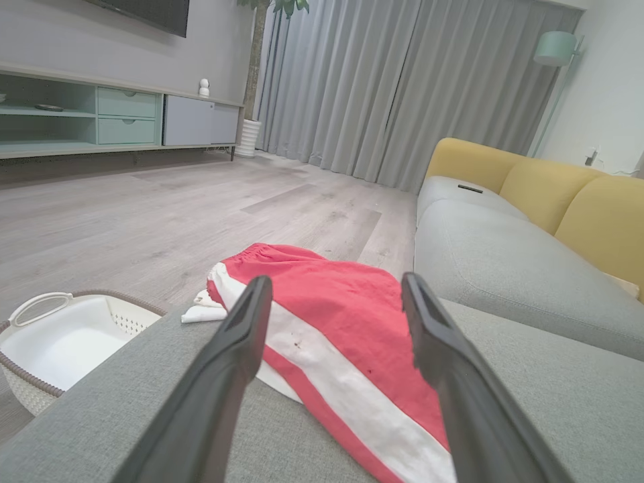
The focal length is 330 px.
nearer the camera, the spot at (385, 80) or the spot at (343, 412) = spot at (343, 412)
the spot at (204, 186) distance from lens (centimeters) = 212.2
3D dist the spot at (586, 365) to the spot at (640, 447) (centimeters) = 13.3
